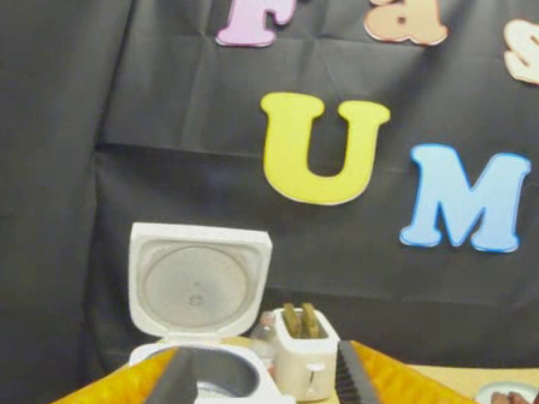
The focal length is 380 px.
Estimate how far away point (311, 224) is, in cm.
106.5
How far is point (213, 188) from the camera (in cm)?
112.7
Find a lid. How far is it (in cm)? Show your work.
Position in the image: (195, 265)
Edge pixels: (129, 277), (264, 288)
Span in pixels = sqrt((264 - 129)^2 + (288 - 277)^2) = 135 px
True span: about 26.1 cm
Depth = focal length * true span / span in pixels = 380 * 26.1 / 135 = 73.5 cm
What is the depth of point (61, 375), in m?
1.01
